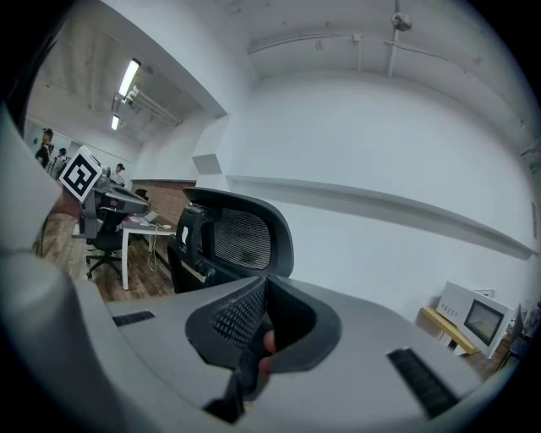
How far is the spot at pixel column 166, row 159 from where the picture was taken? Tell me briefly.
In camera coordinates, the spot at pixel column 166, row 159 has a depth of 83.0 in.
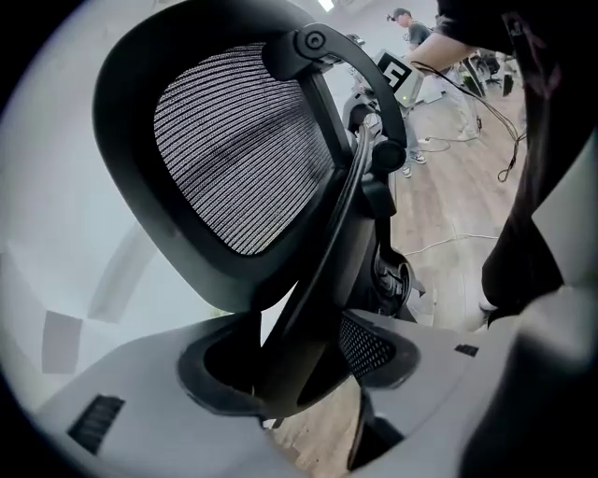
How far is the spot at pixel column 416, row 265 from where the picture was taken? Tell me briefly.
In camera coordinates, the spot at pixel column 416, row 265 has a depth of 33.7 in.
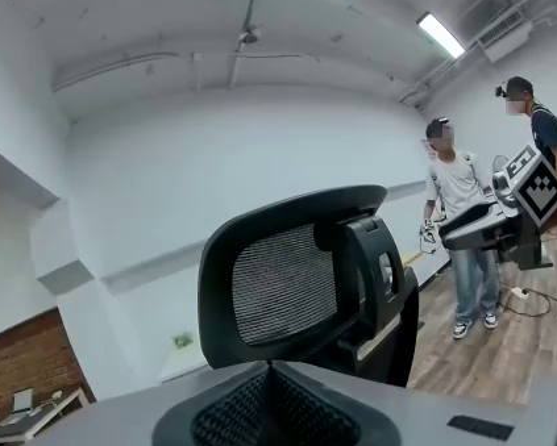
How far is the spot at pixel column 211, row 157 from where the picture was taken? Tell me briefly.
In camera coordinates, the spot at pixel column 211, row 157 has a depth of 68.9 in.
